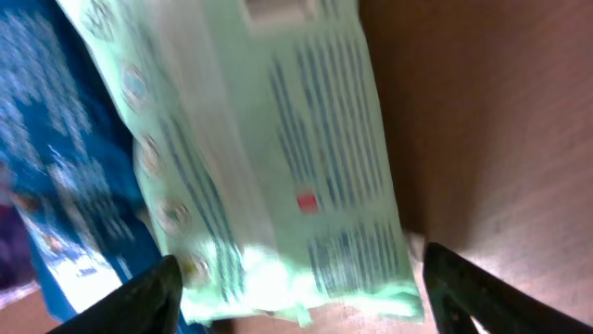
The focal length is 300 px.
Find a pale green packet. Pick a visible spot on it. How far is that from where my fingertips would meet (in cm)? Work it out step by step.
Where the fingertips would meet: at (293, 276), depth ≈ 9.5 cm
Pale green packet: at (237, 75), depth ≈ 7.1 cm
Forward = object depth - fingertip depth = 7.1 - 9.5 = -2.4 cm
Right of the fingertips ≈ -1.3 cm
Down from the fingertips ≈ -5.6 cm
Distance = sqrt(forward^2 + right^2 + down^2) = sqrt((-2.4)^2 + (-1.3)^2 + (-5.6)^2) = 6.2 cm
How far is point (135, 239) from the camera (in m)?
0.105
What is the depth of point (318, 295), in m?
0.086
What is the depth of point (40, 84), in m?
0.091
